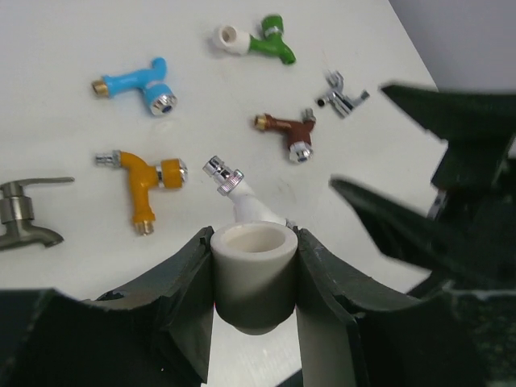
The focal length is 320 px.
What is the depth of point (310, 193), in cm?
50.1
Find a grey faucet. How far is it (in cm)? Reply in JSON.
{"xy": [17, 214], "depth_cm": 32.4}
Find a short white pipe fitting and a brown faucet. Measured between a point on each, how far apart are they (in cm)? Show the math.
Short white pipe fitting: at (230, 39), depth ≈ 49.0 cm
Brown faucet: at (298, 131), depth ≈ 49.2 cm
Offset across the image ≈ 17.8 cm
Depth offset = 49.2 - 49.0 = 0.2 cm
Distance = √(offset across the image² + depth offset²) = √(17.8² + 0.2²) = 17.8 cm
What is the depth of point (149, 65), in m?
0.459
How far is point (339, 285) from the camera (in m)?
0.081
